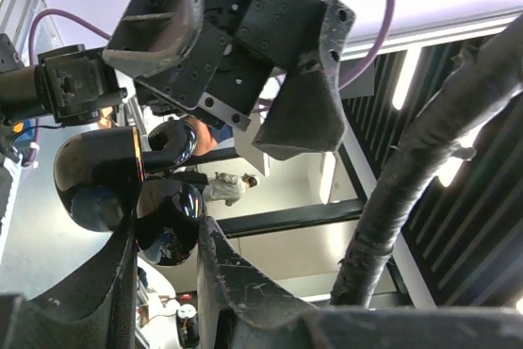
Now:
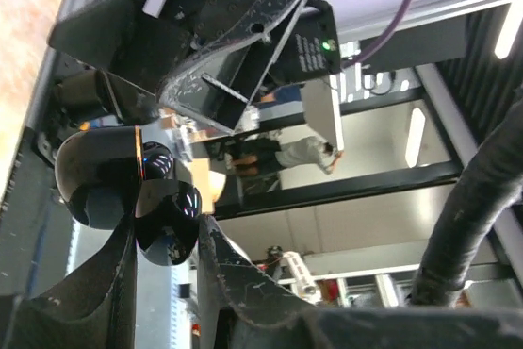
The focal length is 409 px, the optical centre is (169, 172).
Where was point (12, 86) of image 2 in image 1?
out of view
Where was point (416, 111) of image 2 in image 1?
[329, 153]
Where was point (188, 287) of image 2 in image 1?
hidden
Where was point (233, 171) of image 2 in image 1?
hidden
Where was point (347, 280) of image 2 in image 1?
hidden
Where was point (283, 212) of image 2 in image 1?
hidden
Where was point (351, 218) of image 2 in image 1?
[271, 250]
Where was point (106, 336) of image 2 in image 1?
on the gripper
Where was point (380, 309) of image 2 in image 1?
on the gripper
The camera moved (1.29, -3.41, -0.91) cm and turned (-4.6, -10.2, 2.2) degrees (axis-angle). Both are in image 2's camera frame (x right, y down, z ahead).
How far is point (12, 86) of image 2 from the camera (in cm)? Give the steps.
Match in image 1: out of view, so can't triangulate
Depth ~ 44.4 cm
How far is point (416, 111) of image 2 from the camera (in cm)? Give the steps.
Match in image 1: (329, 153)
Lens distortion: small
Corrected for the turn = (329, 153) rotated by (4.6, 10.2, -2.2) degrees = (420, 108)
Shift in x = 420 - 416 = 4 px, too small to triangulate
Depth ~ 453.8 cm
